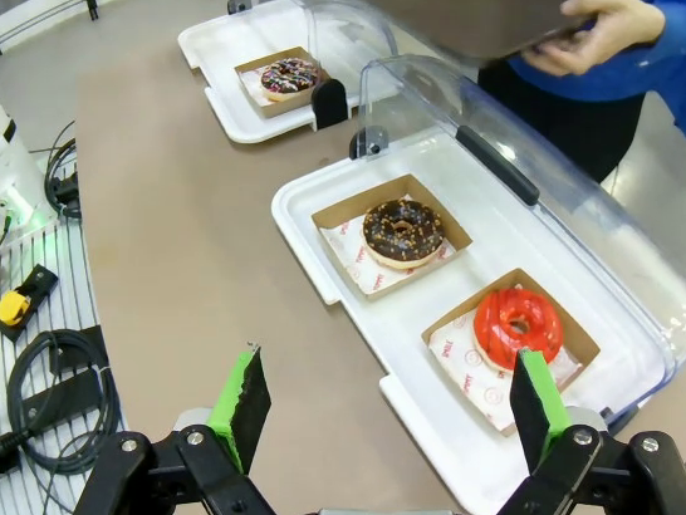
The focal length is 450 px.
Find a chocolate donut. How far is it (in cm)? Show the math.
Pixel: (402, 231)
Edge pixels: (366, 242), (441, 225)
Size in pixels = sqrt((441 - 366)^2 + (242 - 225)^2) = 77 px
Physical size ≈ 8.8 cm
Distance = focal length * physical size / size in pixels = 450 * 8.8 / 77 = 51.4 cm
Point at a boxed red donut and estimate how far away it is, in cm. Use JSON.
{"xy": [484, 383], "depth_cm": 43.2}
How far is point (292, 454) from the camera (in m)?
0.39
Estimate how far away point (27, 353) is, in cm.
56.4
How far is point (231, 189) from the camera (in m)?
0.60
